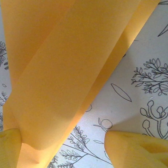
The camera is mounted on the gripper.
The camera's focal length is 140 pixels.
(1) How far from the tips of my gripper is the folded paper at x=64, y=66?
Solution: about 4.7 cm
